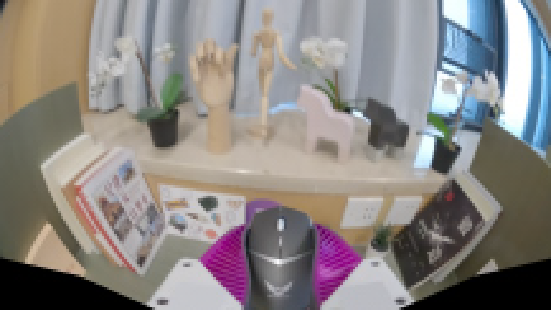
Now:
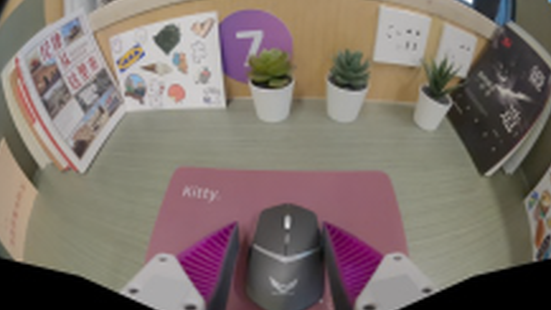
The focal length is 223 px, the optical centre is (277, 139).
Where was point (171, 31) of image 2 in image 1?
[211, 200]
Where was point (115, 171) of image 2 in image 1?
hidden
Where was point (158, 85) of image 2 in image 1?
[197, 226]
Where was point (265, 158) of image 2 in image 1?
hidden
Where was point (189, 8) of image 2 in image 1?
[226, 190]
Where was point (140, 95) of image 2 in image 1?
[182, 228]
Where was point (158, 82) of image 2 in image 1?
[197, 225]
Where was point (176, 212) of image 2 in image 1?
out of view
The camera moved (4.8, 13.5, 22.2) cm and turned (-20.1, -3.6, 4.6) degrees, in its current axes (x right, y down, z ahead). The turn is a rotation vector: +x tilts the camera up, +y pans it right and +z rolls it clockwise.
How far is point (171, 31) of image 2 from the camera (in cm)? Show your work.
In image 1: (211, 200)
Lens distortion: too large to triangulate
Depth: about 27.6 cm
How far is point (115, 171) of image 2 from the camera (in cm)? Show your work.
In image 1: hidden, so can't triangulate
Depth: about 25.6 cm
